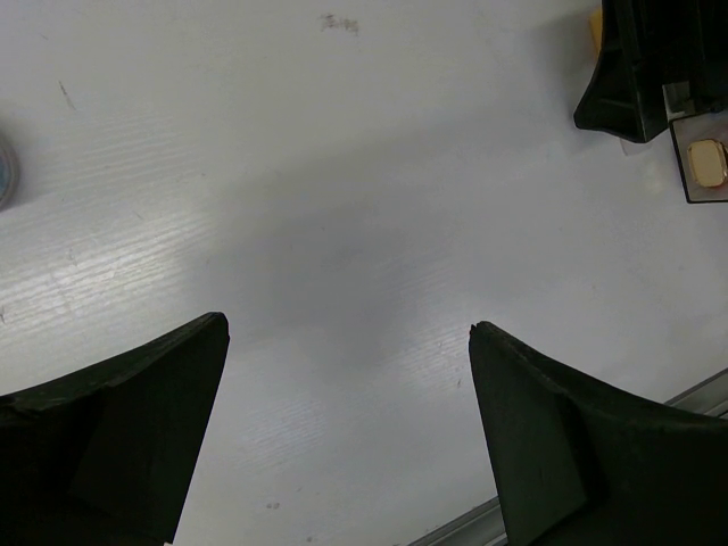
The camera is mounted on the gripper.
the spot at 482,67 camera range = 0.33 metres
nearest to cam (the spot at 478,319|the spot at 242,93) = the spot at 242,93
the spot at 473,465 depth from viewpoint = 0.36 metres
